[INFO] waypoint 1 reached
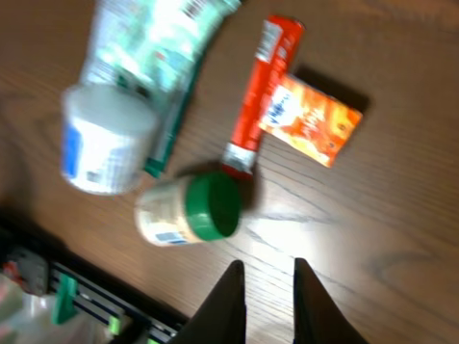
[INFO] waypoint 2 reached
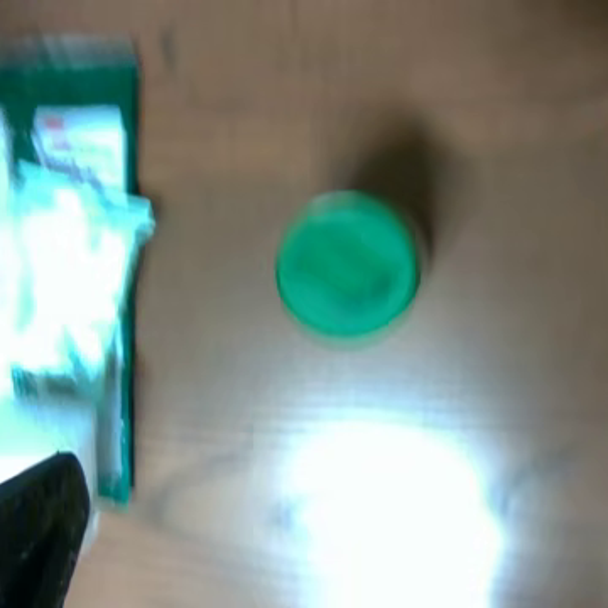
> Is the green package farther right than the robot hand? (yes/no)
No.
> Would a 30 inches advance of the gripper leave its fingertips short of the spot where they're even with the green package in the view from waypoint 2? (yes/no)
No.
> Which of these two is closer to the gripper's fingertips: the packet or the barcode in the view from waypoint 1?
packet
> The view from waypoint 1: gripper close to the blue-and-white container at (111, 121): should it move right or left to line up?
left
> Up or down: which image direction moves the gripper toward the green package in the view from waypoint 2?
up
